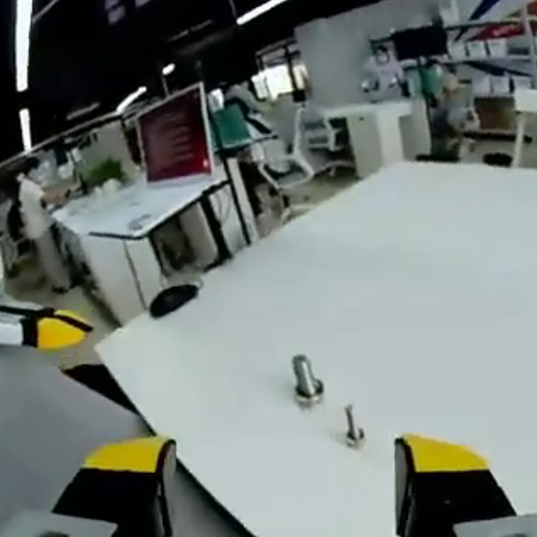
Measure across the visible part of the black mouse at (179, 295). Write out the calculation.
Physical size ≈ 11.1 cm
Edge pixels: (149, 310), (196, 287)
Size in pixels = √((196 - 149)² + (310 - 287)²) = 52 px
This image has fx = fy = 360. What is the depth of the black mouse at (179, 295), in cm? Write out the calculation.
Distance from the camera = focal length · physical size / size in pixels = 360 · 11.1 / 52 = 76.8 cm
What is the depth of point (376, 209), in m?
0.90
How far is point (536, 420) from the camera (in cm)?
28.6
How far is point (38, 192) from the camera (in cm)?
316.2
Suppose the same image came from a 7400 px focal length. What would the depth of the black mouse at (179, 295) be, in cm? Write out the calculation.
Distance from the camera = focal length · physical size / size in pixels = 7400 · 11.1 / 52 = 1579.6 cm
